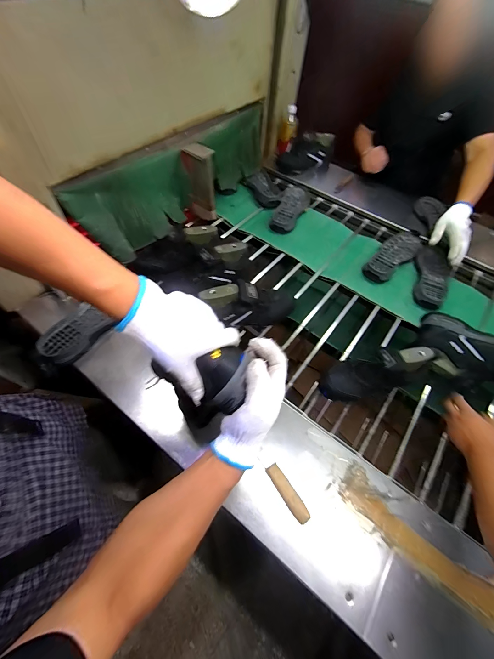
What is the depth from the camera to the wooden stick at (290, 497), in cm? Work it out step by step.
Opposite edges: (269, 466), (307, 522)
True span across the line of sight ≈ 13.0 cm
Span in the image = √((307 − 269)² + (522 − 466)²) = 68 px
Focal length ≈ 270 px
Depth = focal length × true span / span in the image = 270 × 13.0 / 68 = 51.6 cm
